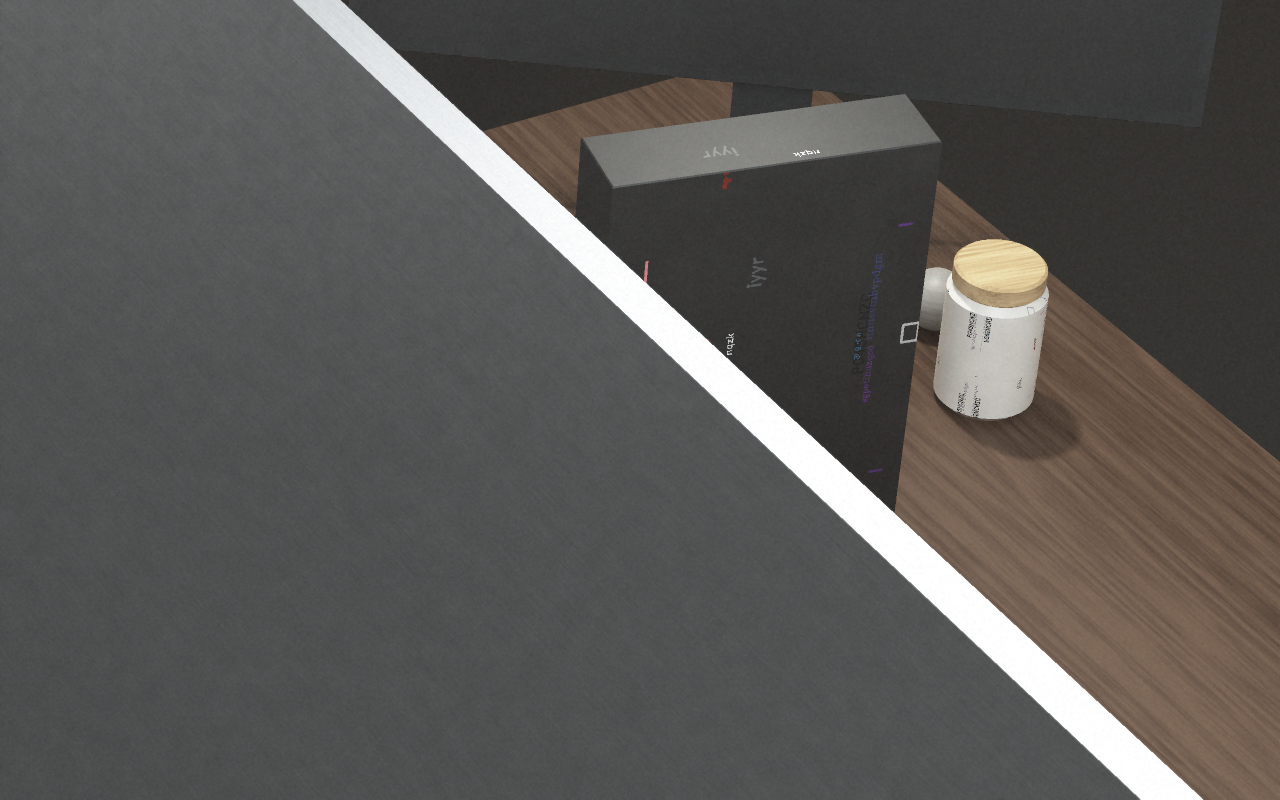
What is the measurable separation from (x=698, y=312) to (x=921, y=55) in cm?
41.4

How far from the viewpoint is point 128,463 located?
2247 millimetres

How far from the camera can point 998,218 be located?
158.03 inches

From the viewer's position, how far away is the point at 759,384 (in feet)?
8.098

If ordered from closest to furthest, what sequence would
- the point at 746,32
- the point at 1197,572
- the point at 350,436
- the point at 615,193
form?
the point at 350,436, the point at 615,193, the point at 1197,572, the point at 746,32

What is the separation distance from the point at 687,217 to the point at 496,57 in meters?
0.447

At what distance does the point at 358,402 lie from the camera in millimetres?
1967

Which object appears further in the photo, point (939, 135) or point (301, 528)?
point (939, 135)

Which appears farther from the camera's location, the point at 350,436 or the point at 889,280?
the point at 889,280

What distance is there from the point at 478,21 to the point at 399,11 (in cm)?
5.4

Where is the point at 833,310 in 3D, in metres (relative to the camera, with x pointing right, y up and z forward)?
(0.117, 0.054, 2.455)

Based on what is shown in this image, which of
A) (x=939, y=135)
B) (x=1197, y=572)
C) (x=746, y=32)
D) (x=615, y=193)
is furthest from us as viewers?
(x=939, y=135)

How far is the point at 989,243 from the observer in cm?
265.7

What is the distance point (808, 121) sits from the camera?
2416mm

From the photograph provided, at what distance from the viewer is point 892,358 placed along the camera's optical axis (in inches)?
98.16

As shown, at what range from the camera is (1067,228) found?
4.008 metres

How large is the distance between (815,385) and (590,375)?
2.427ft

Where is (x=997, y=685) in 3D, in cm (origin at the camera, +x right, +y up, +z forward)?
(13.6, -10.8, 154.5)

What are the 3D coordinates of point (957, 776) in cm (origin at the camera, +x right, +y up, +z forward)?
(12.4, -14.7, 158.8)

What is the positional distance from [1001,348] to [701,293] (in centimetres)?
30.1

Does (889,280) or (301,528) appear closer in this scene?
(301,528)

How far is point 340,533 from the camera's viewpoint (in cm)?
202.8

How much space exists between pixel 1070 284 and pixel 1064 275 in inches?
0.62
